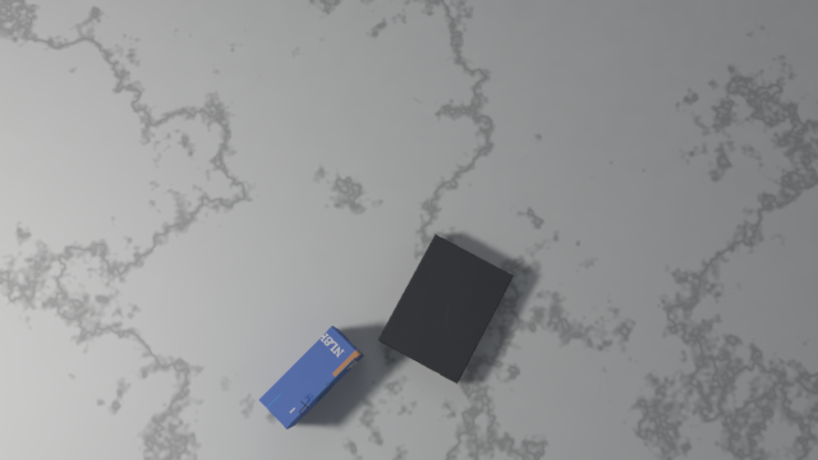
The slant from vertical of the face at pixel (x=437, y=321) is 90 degrees.
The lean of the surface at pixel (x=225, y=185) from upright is 90 degrees.
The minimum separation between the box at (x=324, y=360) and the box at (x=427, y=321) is 12 mm.
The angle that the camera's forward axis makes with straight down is 10 degrees.
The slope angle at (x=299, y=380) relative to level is 0 degrees.
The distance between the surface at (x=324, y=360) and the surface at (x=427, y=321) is 66 mm.
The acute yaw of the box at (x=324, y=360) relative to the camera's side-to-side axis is 45 degrees.
